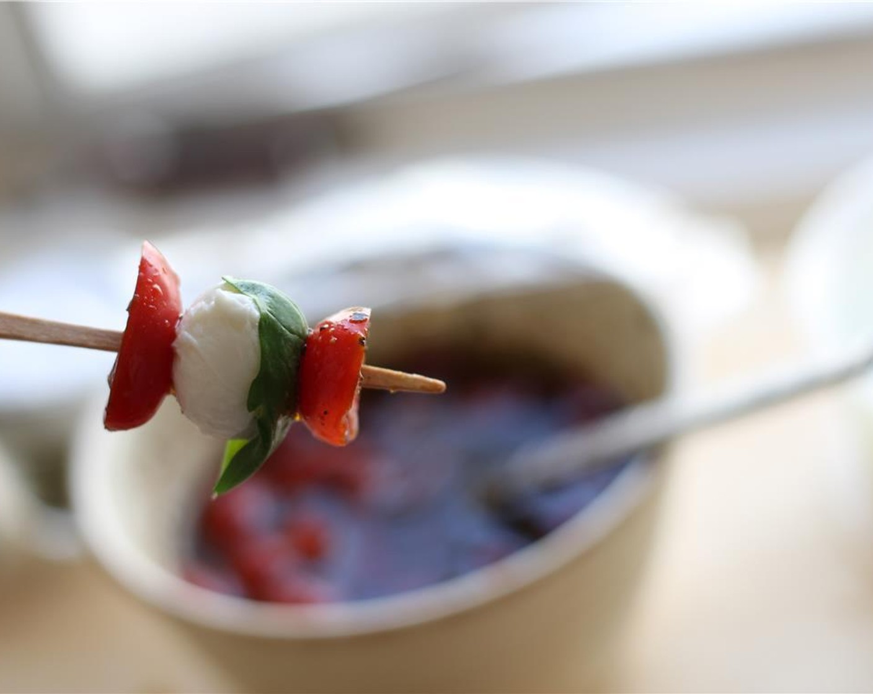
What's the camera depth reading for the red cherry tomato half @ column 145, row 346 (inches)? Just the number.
9

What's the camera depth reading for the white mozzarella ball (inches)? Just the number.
9

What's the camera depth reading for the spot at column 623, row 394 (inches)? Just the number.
16

